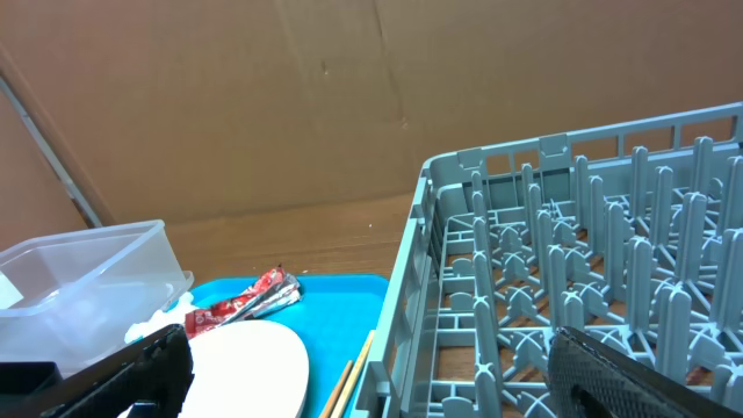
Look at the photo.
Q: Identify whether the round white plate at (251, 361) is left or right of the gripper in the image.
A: left
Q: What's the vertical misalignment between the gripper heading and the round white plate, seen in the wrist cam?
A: 21cm down
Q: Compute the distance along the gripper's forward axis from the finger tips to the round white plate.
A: approximately 19cm
